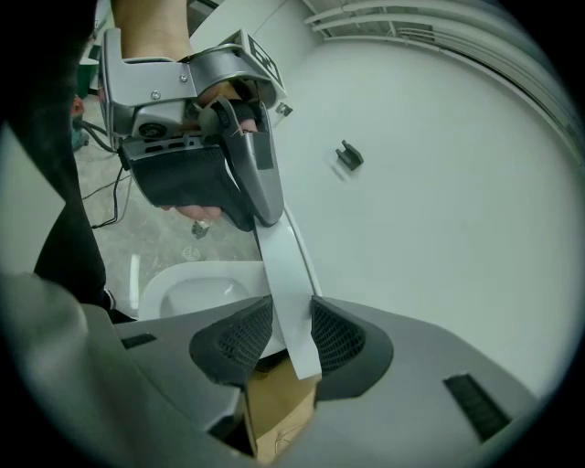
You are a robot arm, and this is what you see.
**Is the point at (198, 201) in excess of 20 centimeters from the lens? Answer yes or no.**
No

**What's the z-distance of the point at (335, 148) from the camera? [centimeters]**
The point at (335, 148) sits about 88.1 centimeters away.

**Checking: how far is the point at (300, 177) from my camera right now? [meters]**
I'd say 1.053 meters.

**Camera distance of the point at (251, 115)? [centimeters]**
Close to 8.9 centimeters.

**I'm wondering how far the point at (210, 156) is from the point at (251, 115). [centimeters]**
About 5.1 centimeters apart.

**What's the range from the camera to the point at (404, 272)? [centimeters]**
Approximately 56.4 centimeters.

